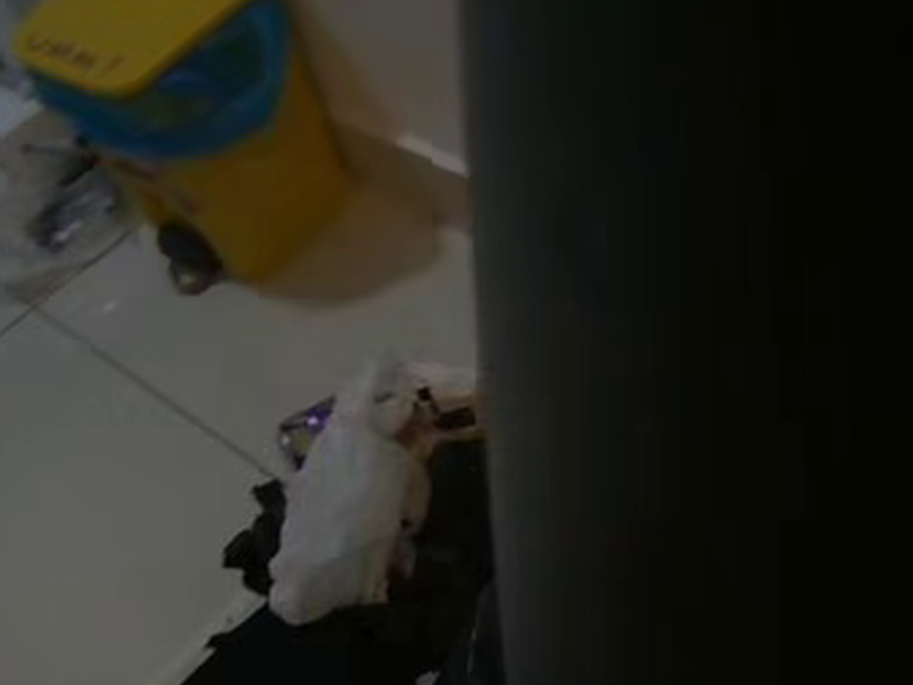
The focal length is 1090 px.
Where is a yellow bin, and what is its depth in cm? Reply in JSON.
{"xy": [167, 53], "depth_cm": 76.9}
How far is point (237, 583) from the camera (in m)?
0.73
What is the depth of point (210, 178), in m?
0.83
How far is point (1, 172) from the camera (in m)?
1.01
